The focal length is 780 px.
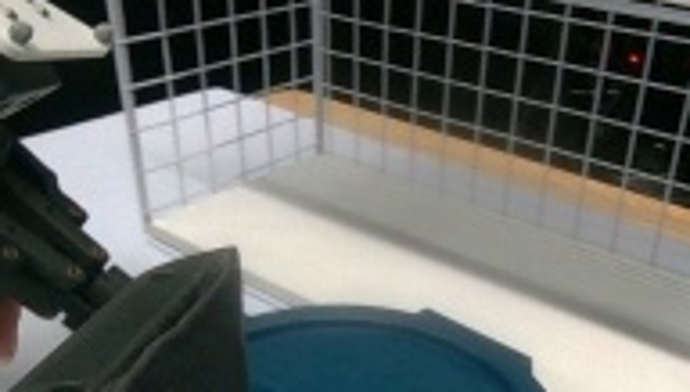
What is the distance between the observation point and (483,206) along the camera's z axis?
527mm

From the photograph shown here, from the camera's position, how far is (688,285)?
41.9cm

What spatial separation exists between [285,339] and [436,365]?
0.056 meters

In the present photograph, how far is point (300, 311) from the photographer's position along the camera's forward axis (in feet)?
0.989

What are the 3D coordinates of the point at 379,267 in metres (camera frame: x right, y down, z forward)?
(0.020, 0.041, 0.440)

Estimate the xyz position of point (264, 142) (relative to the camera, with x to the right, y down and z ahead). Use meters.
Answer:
(-0.062, -0.042, 0.649)

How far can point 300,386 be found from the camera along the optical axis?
26.0cm

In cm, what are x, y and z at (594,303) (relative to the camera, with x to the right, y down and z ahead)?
(13.4, 5.8, 40.3)

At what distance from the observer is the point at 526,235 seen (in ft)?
1.553

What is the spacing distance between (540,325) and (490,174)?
211 mm

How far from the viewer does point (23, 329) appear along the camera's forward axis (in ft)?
1.361

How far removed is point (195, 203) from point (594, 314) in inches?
10.36

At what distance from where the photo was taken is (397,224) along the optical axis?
0.488 metres

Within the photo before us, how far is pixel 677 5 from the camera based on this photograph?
0.247 m

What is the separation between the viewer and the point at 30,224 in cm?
30.8

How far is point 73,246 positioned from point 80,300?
2.3 cm

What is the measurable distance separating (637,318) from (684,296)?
4.0cm

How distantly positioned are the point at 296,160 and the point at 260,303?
19.7 cm
